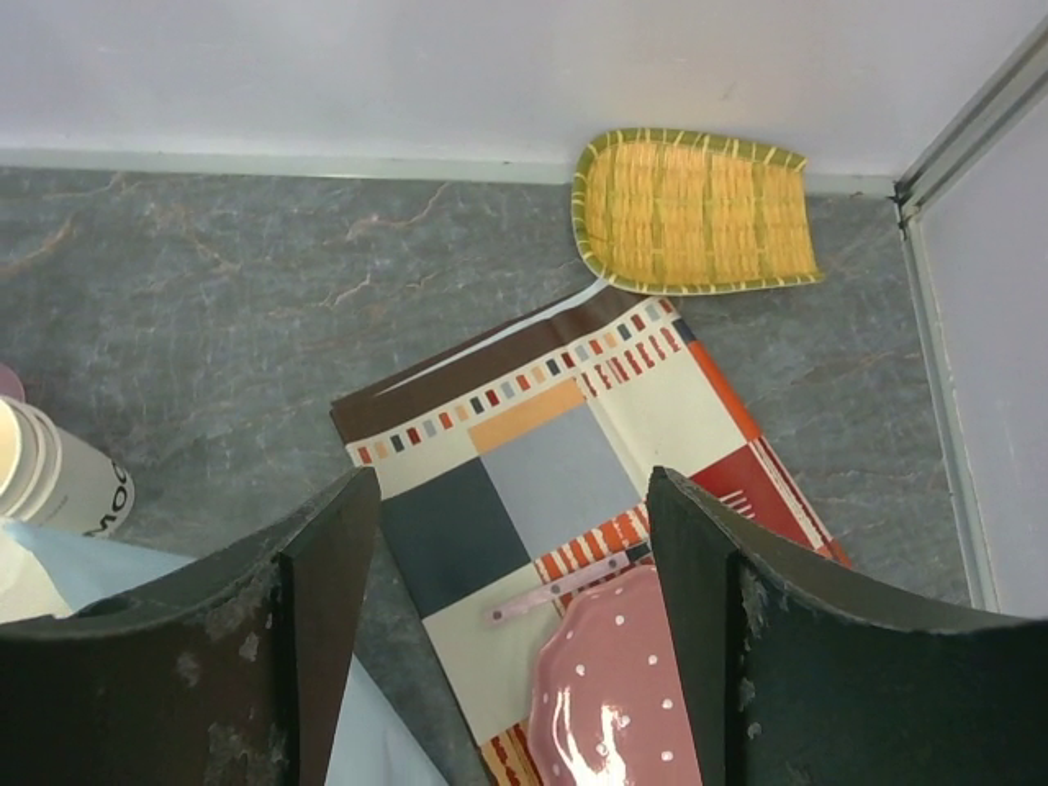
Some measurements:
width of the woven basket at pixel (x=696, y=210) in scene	21.2 centimetres
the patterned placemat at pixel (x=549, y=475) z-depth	50.4 centimetres
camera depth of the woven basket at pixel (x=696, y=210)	57.9 centimetres
